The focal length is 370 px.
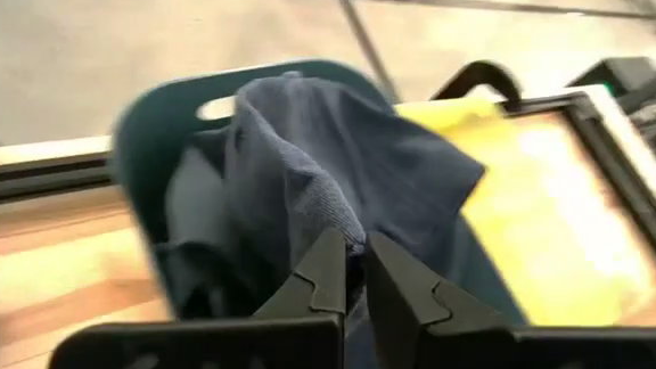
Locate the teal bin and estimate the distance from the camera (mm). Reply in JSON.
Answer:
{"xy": [148, 149], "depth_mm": 216}

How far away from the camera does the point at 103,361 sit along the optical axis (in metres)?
0.036

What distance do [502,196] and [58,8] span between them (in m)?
1.387

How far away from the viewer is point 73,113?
1.025 meters

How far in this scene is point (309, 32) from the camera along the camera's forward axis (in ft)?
4.978

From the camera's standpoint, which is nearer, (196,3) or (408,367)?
(408,367)

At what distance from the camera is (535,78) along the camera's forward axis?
2.053m

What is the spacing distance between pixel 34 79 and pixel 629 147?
1.398 meters

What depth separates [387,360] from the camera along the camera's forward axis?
78 mm

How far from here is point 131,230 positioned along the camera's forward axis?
0.278 metres

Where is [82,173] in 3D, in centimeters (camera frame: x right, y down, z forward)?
(-18.1, -0.8, 27.3)

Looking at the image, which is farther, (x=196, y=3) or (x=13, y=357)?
(x=196, y=3)

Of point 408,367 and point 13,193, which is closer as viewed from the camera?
point 408,367

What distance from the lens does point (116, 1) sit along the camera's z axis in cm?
124.0

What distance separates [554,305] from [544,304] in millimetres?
14

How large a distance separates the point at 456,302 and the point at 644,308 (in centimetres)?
55.8

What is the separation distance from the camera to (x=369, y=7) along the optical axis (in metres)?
1.759

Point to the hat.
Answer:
(330,173)

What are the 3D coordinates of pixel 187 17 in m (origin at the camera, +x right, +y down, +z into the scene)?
(-0.502, -0.595, 1.319)
